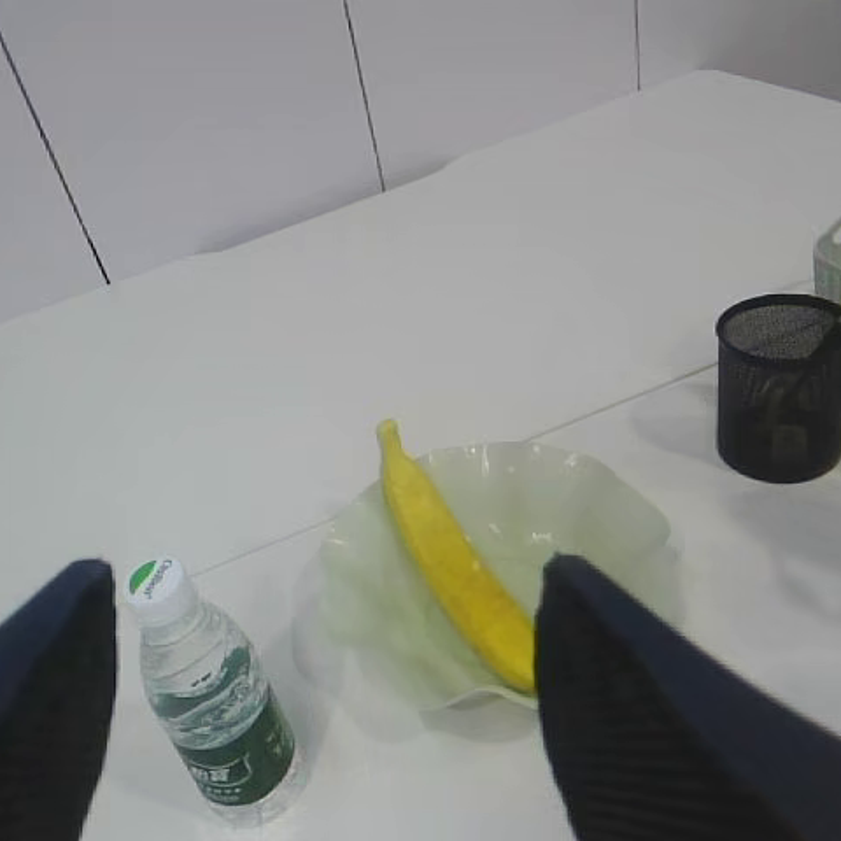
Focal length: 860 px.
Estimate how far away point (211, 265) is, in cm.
110.7
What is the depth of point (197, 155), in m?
1.080
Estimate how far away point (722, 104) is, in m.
1.115
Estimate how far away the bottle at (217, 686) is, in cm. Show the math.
Real span: about 5.6 cm
Edges: (157, 714), (260, 667)
Span in the image = sqrt((260 - 157)^2 + (714 - 667)^2) = 113 px
Distance from the camera = focal length * real span / span in the image = 860 * 5.6 / 113 = 42.6 cm
